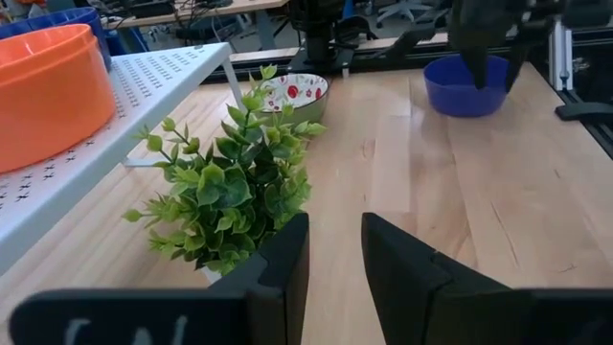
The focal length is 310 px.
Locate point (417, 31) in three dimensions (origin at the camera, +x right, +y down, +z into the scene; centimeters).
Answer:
(13.1, -17.5, 37.4)

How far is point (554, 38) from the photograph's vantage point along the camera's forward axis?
47.6cm

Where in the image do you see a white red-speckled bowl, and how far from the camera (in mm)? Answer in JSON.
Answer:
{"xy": [299, 92], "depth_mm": 497}

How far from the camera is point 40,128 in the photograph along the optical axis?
16.5 centimetres

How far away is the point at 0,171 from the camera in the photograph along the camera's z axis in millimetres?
174

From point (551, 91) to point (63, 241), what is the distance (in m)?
0.685

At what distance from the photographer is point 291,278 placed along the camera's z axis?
0.066 metres

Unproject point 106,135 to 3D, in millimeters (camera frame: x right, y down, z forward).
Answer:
(-130, -26, 197)

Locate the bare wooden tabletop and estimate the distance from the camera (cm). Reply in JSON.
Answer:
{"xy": [498, 193], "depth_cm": 31.8}

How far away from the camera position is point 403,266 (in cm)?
6.9

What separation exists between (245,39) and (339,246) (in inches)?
137.49

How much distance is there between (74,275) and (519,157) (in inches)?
19.82

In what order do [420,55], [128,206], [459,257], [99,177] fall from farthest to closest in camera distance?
1. [420,55]
2. [128,206]
3. [459,257]
4. [99,177]

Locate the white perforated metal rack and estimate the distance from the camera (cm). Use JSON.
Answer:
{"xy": [145, 96], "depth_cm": 24.1}

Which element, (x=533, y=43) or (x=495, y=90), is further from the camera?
(x=495, y=90)

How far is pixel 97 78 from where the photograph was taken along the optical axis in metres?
0.191

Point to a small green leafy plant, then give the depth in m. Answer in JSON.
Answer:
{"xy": [231, 193], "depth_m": 0.167}

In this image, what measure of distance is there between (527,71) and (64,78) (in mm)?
616

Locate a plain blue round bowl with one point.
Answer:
[466, 88]

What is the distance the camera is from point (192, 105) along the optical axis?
0.596 metres

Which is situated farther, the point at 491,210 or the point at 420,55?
the point at 420,55

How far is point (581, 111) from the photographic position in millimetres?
385

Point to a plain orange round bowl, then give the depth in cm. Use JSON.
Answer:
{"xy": [43, 91], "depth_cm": 15.7}
